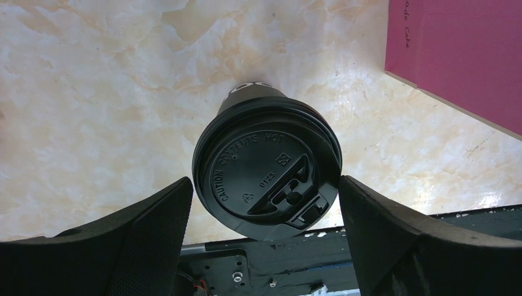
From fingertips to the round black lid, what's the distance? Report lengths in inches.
about 0.9 inches
